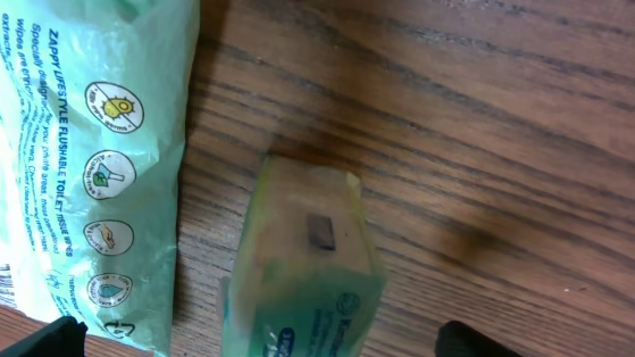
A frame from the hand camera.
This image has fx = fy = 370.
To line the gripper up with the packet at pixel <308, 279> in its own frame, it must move 3.5 centimeters up.
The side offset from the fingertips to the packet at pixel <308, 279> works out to 0.7 centimeters right.
